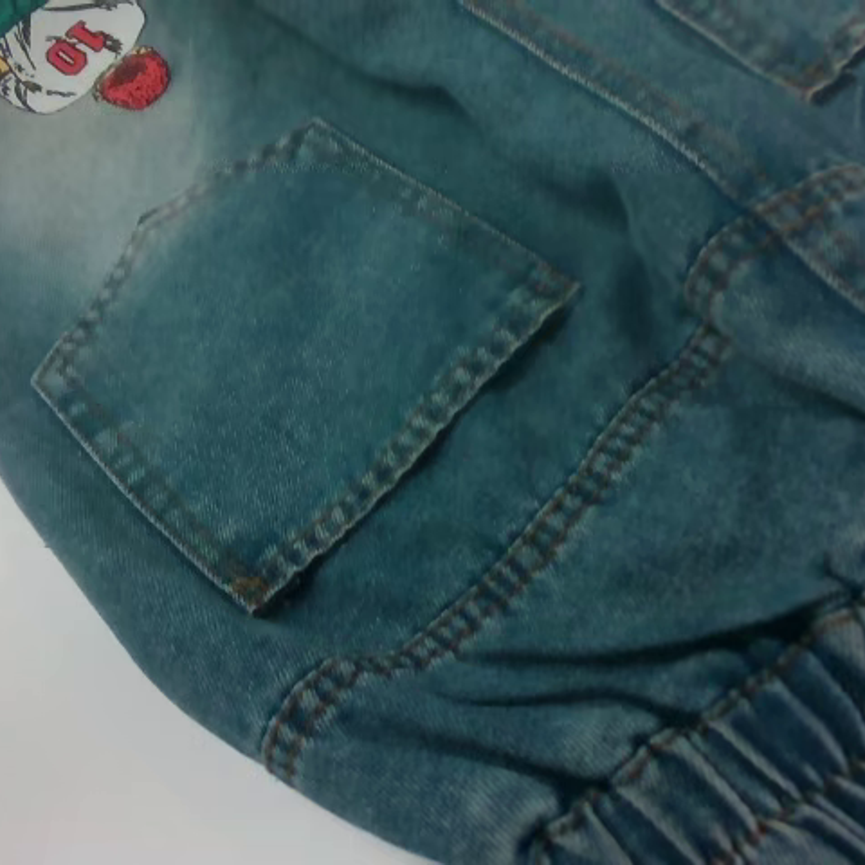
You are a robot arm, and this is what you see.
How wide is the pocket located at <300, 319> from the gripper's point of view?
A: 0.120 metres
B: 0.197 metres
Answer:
A: 0.120 metres
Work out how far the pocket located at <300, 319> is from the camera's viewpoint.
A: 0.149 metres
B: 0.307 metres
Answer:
B: 0.307 metres
